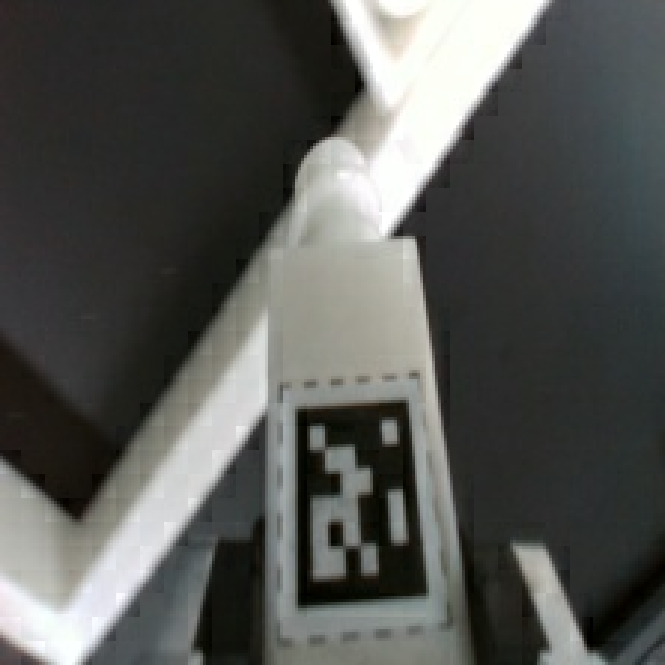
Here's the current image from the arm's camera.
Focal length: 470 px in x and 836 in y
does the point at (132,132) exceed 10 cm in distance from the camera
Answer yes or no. yes
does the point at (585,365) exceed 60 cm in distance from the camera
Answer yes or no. no
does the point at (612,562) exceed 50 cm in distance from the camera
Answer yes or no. no
